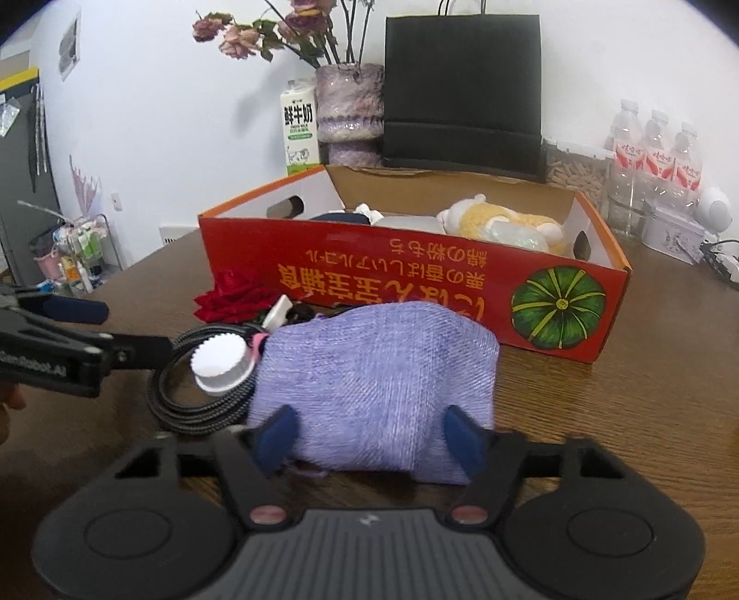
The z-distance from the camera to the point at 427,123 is 0.467 metres.
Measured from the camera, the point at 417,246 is 0.198 metres away.
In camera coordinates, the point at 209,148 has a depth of 0.812 metres.
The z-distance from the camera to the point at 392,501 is 0.137 metres.
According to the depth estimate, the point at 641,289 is 0.278 metres from the camera.
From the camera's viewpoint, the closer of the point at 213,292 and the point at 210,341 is the point at 210,341.
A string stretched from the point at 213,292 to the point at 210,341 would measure 0.049 metres.
